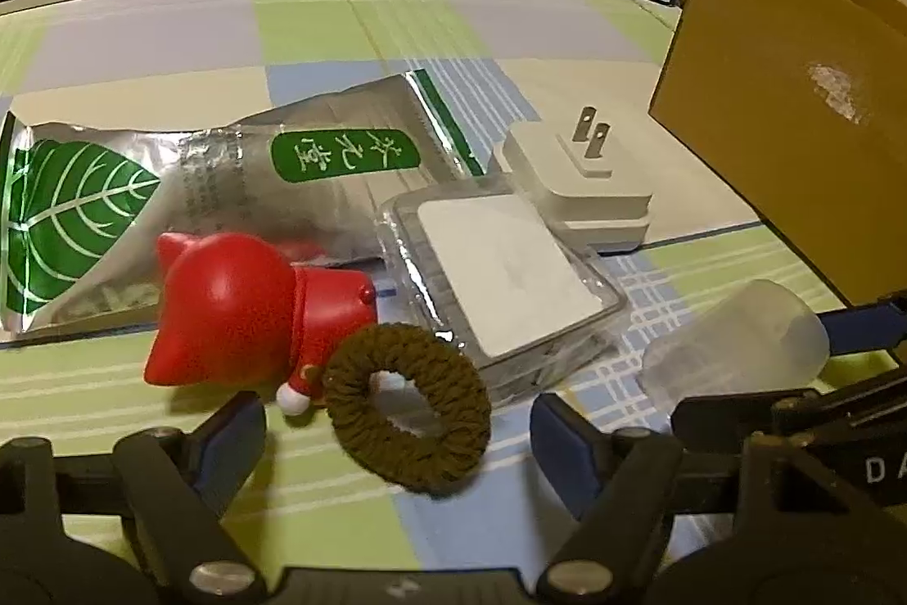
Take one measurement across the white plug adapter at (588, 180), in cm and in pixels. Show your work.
True size ≈ 7.2 cm
Opposite edges: (527, 121), (645, 235)
Apparent size = √((645 − 527)² + (235 − 121)²) = 164 px
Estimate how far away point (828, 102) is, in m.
0.238
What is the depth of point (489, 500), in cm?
16.7
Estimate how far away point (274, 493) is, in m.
0.159
